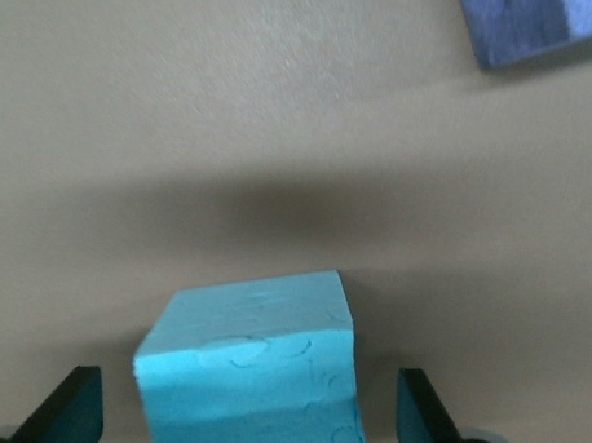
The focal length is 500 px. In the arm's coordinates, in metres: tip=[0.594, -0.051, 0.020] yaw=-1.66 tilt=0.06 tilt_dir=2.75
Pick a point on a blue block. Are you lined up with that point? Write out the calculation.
Blue block: at (250, 393)
Going straight down, the gripper lands at: (251, 379)
Offset right in the image ~ 0.002 m
Offset up in the image ~ 0.011 m (measured in the arm's xy plane; from this camera angle, the point appears below the landing spot)
Image right, in the arm's axes = (cos(yaw), sin(yaw)) = (cos(-1.66), sin(-1.66)) = (-0.089, -0.996)
Image up, in the arm's axes = (-sin(yaw), cos(yaw)) = (0.996, -0.089)
Move = offset right * image right + offset up * image up = 0.002 * (-0.089, -0.996) + 0.011 * (0.996, -0.089) = (0.011, -0.003) m
New position = tip + move = (0.594, -0.051) + (0.011, -0.003) = (0.605, -0.054) m
Length of the move = sqrt(0.011**2 + (-0.003)**2) = 0.011 m
Lined up (within 0.02 m)? 0.011 < 0.02, so yes
